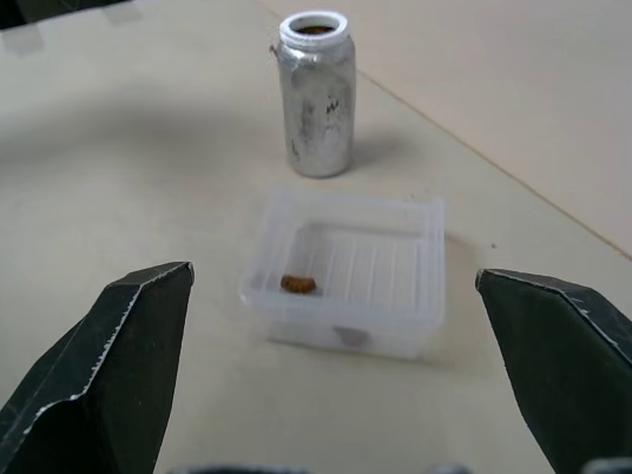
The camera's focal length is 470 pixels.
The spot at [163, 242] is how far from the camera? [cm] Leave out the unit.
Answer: 31.3
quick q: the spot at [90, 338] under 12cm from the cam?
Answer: yes
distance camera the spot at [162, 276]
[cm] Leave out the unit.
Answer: 8.4
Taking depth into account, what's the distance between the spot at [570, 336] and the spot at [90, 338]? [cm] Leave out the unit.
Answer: 7.2
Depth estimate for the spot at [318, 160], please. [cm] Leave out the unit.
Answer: 34.9
